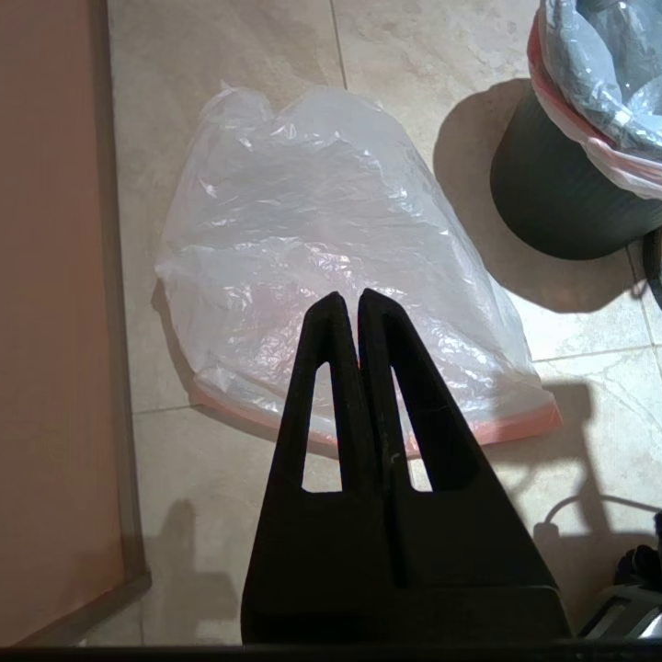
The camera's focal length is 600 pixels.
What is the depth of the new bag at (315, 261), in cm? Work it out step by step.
Actual size: about 32.0 cm
Endpoints: (156, 257), (485, 267)
Size in pixels = sqrt((485 - 156)^2 + (267 - 257)^2) = 329 px
Depth = focal length * actual size / size in pixels = 600 * 32.0 / 329 = 58.4 cm
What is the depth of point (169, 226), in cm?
54.8
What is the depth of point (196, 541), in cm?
64.2
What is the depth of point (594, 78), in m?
0.450
